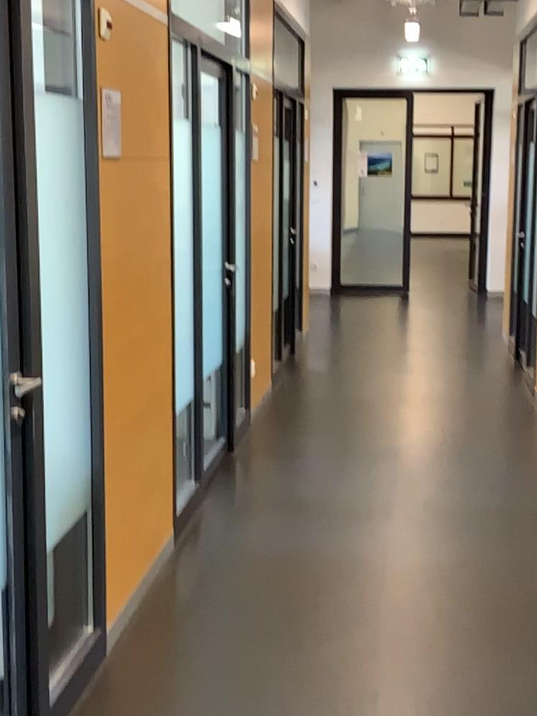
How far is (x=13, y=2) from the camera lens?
2724mm

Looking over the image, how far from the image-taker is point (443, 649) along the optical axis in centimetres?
375

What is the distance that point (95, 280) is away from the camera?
3706 mm

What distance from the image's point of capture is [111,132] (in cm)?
369

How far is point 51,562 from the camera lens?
328 cm

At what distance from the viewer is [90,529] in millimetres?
3680

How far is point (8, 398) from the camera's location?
9.53ft

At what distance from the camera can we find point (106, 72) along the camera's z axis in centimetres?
363

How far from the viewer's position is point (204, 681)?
3.56m
